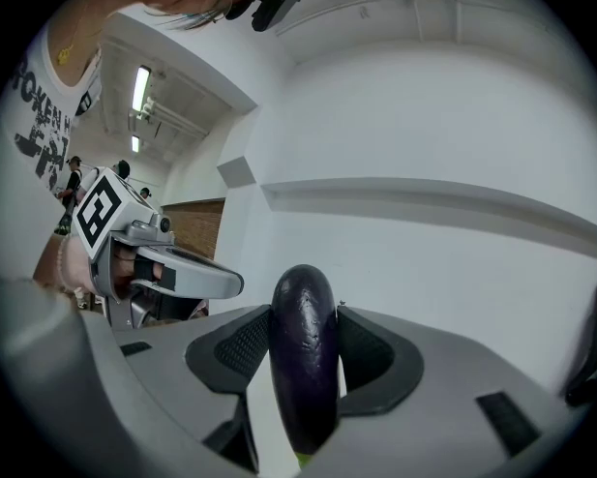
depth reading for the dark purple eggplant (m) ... 0.079
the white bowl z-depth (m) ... not in this picture
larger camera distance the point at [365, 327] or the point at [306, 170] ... point at [306, 170]
